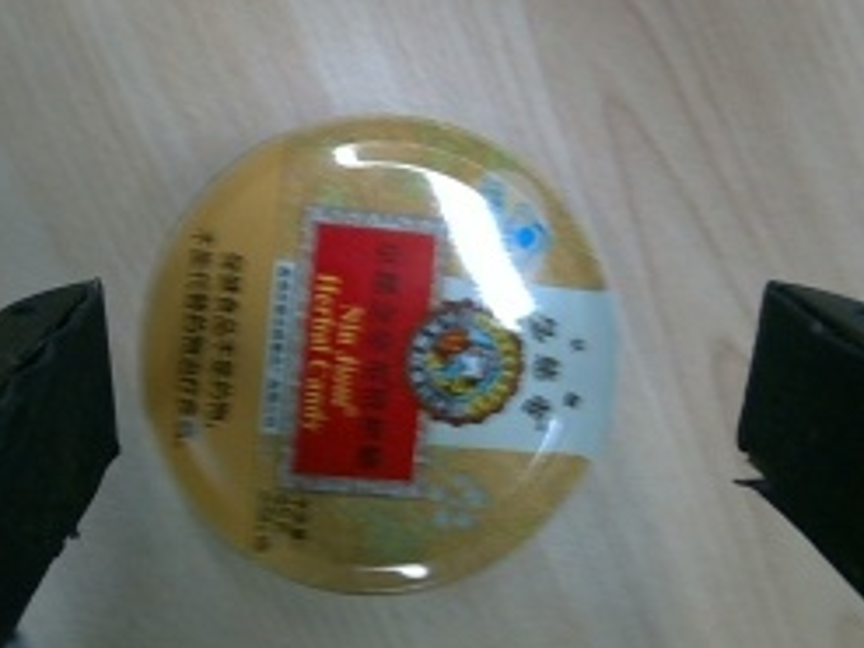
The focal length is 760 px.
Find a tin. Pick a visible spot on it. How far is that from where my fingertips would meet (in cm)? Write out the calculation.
Where the fingertips would meet: at (418, 327), depth ≈ 11.2 cm
Tin: at (383, 355), depth ≈ 11.0 cm
Ahead = object depth - fingertip depth = 11.0 - 11.2 = -0.2 cm
Right of the fingertips ≈ -0.5 cm
Down from the fingertips ≈ 0.4 cm
Total distance = sqrt(ahead^2 + right^2 + down^2) = sqrt((-0.2)^2 + (-0.5)^2 + 0.4^2) = 0.7 cm
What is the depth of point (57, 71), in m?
0.126
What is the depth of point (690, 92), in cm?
13.9
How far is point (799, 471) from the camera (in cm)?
8.4
